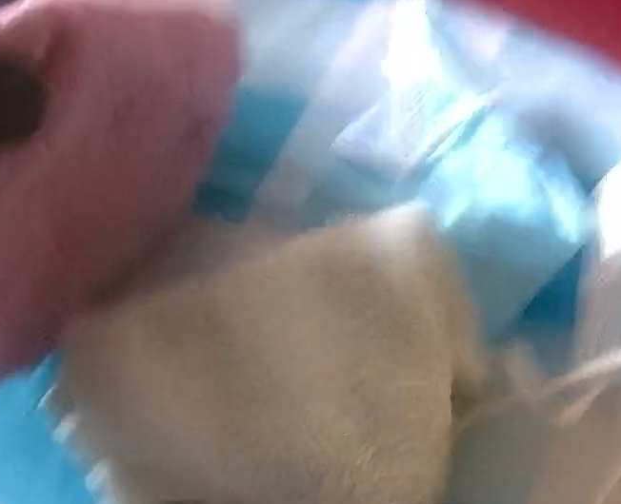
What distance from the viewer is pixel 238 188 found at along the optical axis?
8.96 inches

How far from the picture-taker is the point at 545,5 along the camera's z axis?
8.98 inches

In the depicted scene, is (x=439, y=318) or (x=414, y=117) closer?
(x=439, y=318)

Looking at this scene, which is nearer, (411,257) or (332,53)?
(411,257)

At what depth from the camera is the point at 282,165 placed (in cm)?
22.9

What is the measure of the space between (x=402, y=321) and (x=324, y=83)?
13.4 cm

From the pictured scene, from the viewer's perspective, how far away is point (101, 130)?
0.524 ft

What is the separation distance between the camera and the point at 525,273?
165mm

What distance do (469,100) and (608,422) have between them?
0.098 m

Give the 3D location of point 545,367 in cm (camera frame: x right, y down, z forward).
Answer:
(6.2, 2.9, 17.9)

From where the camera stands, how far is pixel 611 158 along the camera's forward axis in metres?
0.211

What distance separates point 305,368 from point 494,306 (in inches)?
2.31

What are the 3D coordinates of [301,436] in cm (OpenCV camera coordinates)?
(-0.2, 3.3, 12.5)

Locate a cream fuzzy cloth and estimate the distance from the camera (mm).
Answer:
[305,380], 130 mm

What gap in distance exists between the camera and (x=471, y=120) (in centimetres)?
19.8

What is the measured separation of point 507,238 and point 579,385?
0.137ft

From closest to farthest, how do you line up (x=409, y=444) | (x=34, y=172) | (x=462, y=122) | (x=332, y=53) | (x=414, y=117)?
1. (x=409, y=444)
2. (x=34, y=172)
3. (x=462, y=122)
4. (x=414, y=117)
5. (x=332, y=53)

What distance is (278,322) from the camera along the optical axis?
0.135m
